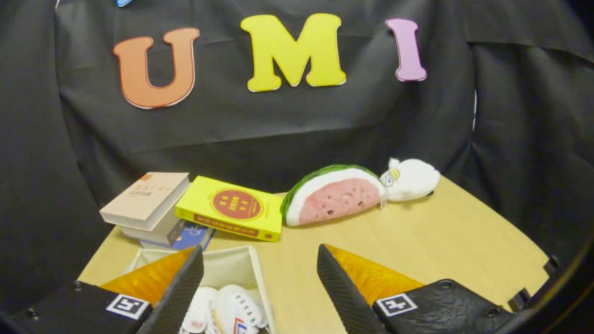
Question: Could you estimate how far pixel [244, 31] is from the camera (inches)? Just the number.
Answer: 24.7

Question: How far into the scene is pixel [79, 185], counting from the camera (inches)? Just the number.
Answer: 24.9

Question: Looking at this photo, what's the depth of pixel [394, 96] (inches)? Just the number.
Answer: 32.0

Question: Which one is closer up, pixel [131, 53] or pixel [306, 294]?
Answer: pixel [306, 294]

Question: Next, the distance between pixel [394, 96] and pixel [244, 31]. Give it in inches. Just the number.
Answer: 23.7

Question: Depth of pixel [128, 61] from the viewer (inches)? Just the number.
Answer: 22.5

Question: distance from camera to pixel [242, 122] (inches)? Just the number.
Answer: 29.3

